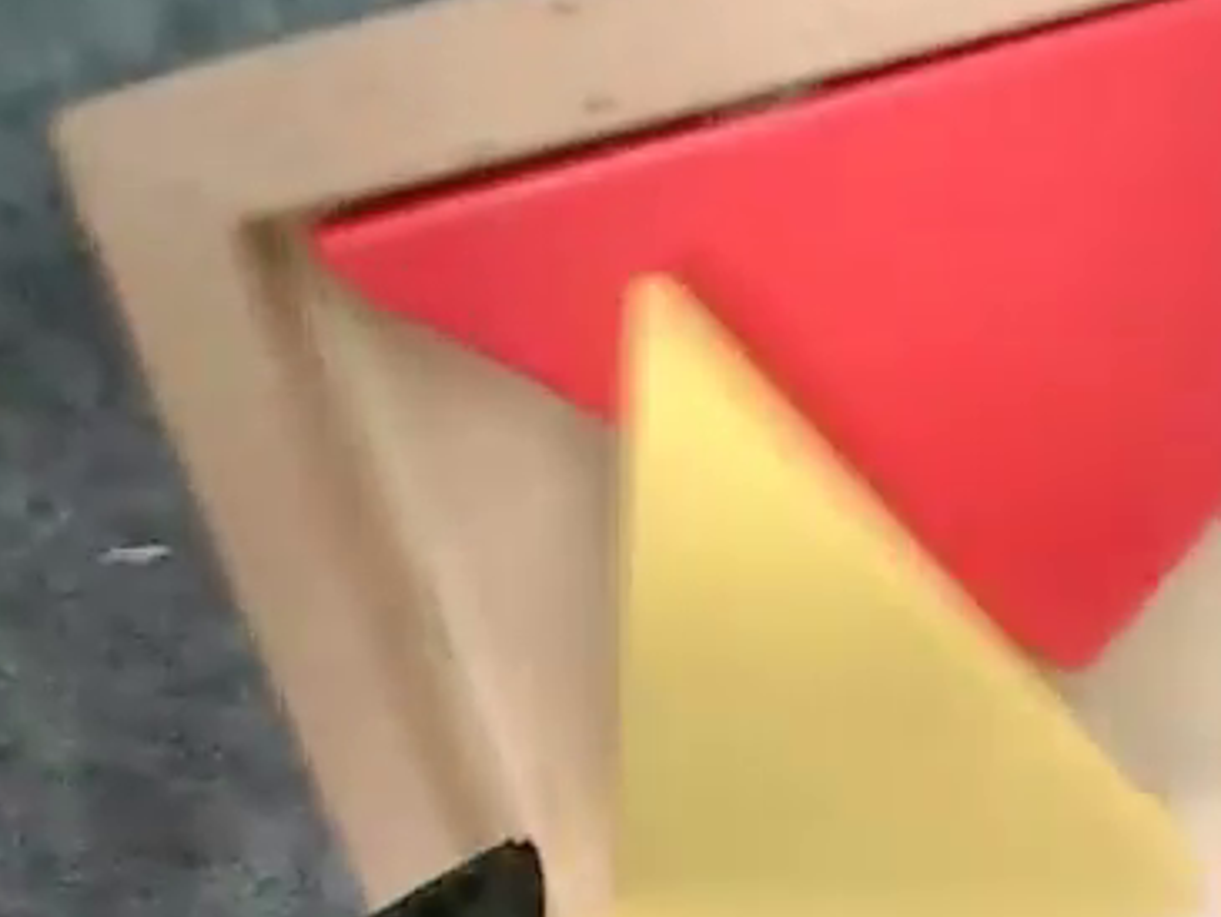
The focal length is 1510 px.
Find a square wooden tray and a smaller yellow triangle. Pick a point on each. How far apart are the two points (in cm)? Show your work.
Square wooden tray: at (219, 496), depth ≈ 12.1 cm
Smaller yellow triangle: at (831, 798), depth ≈ 13.8 cm
Gap across the image ≈ 5.7 cm
Depth gap = 13.8 - 12.1 = 1.7 cm
Total distance = √(gap across the image² + depth gap²) = √(5.7² + 1.7²) = 5.9 cm
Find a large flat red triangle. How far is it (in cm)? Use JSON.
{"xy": [1132, 259], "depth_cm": 11.4}
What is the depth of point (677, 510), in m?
0.122
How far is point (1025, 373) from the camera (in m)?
0.119
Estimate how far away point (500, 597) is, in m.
0.133
